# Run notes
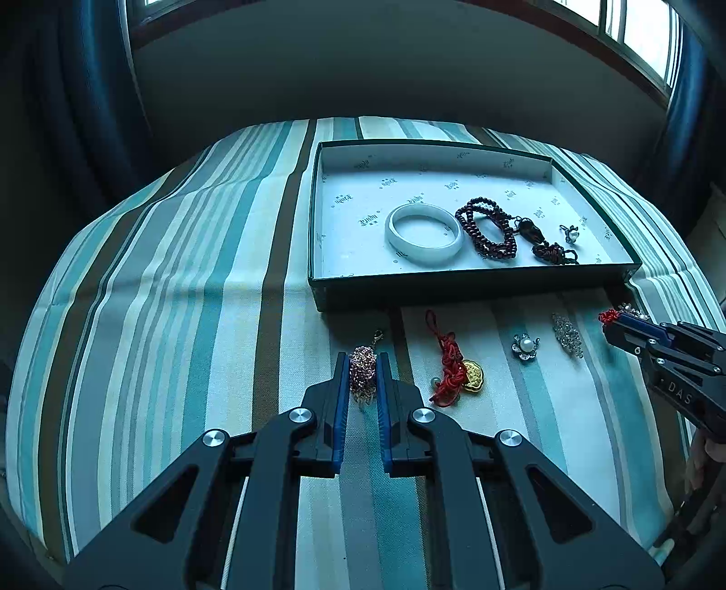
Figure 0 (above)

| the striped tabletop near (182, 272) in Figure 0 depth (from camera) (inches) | 8 |
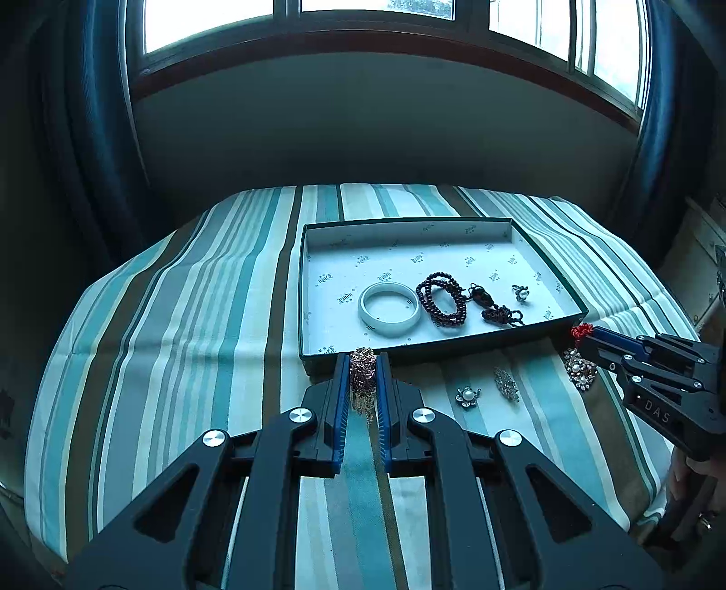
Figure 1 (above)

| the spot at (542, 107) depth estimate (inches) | 25 |
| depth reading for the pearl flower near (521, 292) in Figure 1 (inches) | 12 |
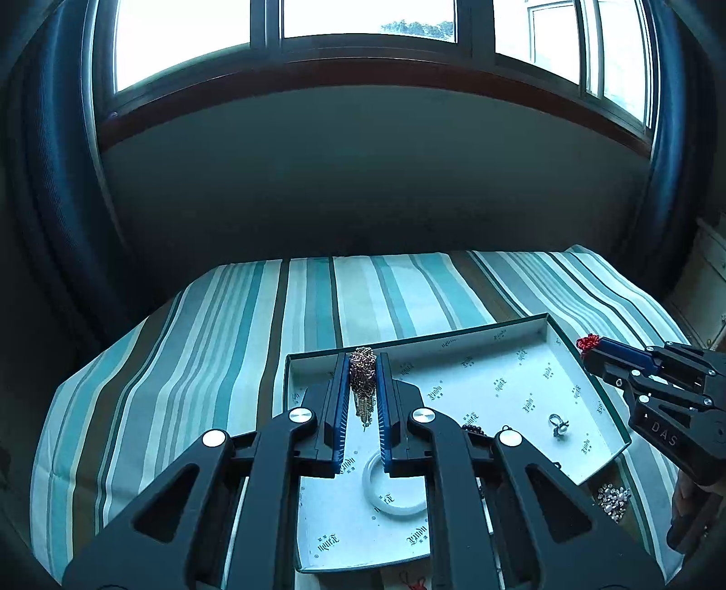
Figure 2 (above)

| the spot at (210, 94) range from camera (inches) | 17 |
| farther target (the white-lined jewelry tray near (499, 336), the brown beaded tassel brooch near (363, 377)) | white-lined jewelry tray |
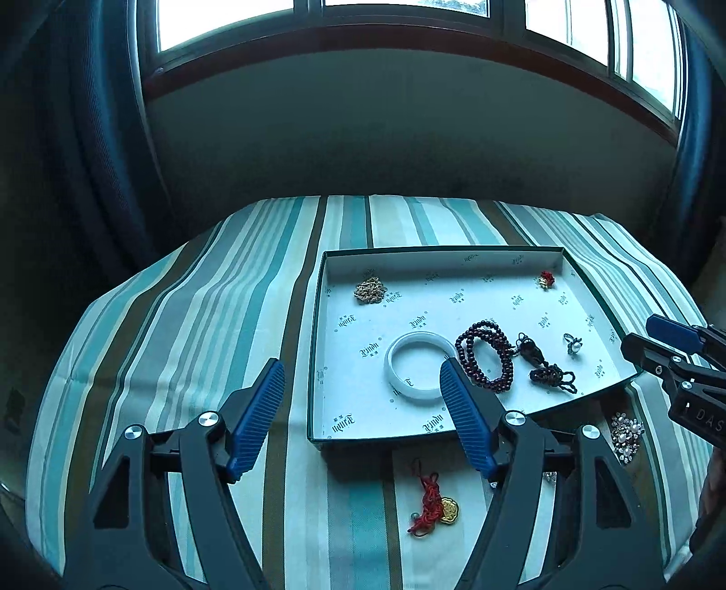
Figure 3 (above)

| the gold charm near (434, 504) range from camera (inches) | 6 |
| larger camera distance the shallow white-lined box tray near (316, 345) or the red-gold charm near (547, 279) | red-gold charm |
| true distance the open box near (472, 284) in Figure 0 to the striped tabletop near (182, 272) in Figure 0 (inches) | 9 |
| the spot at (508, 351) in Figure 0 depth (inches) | 7 |
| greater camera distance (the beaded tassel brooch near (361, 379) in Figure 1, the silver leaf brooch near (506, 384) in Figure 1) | silver leaf brooch |
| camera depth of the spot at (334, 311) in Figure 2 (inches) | 15 |
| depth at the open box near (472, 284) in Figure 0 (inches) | 7 |
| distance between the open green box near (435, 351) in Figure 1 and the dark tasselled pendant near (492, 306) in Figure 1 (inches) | 5 |
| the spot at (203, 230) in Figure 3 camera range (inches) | 32 |
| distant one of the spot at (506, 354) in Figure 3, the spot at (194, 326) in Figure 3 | spot at (194, 326) in Figure 3 |
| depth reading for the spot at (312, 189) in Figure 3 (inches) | 29 |
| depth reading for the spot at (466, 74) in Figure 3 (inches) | 20 |
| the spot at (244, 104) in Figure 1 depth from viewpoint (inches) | 23 |
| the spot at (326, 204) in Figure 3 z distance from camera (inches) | 20 |
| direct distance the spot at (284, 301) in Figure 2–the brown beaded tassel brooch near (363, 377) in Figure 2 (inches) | 13 |
